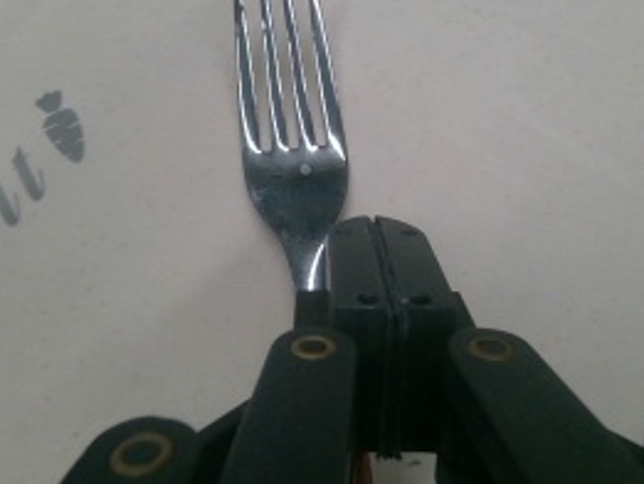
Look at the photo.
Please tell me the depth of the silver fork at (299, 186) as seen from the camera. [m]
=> 0.12 m
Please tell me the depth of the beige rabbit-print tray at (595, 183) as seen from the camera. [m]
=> 0.13 m
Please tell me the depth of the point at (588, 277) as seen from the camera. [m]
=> 0.12 m
